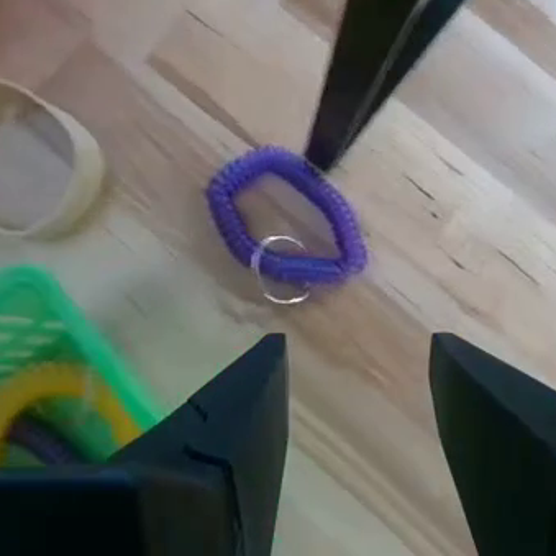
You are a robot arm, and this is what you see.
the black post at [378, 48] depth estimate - 3.5 inches
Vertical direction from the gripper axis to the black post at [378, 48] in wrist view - up
